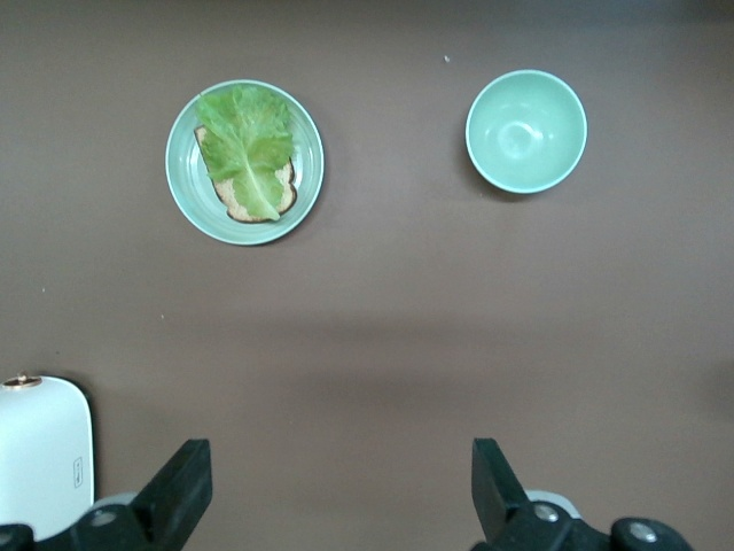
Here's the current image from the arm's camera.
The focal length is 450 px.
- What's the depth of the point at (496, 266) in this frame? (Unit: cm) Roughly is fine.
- roughly 56 cm
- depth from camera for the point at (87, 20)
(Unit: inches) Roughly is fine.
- roughly 22 in
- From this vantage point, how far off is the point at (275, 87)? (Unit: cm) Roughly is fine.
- roughly 54 cm
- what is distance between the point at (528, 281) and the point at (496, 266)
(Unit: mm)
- roughly 45 mm
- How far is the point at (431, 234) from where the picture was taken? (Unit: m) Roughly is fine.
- roughly 0.57 m
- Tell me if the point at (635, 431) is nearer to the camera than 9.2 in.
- no
